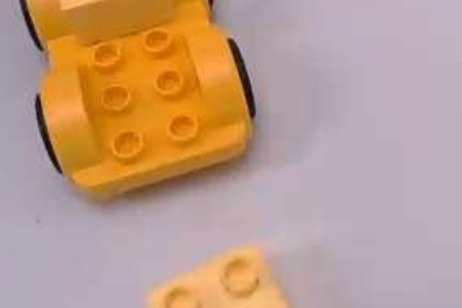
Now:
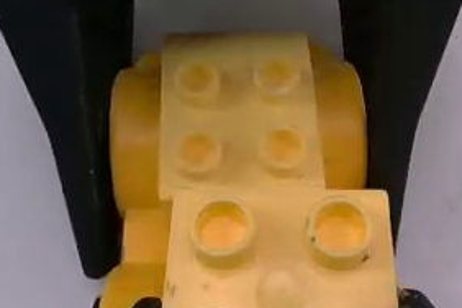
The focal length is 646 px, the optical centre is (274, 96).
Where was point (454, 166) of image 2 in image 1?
out of view
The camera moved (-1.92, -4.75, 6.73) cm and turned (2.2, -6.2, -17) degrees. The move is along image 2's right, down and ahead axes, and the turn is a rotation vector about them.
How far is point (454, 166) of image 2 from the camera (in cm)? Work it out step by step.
Match in image 1: out of view, so can't triangulate
Depth: about 17.3 cm
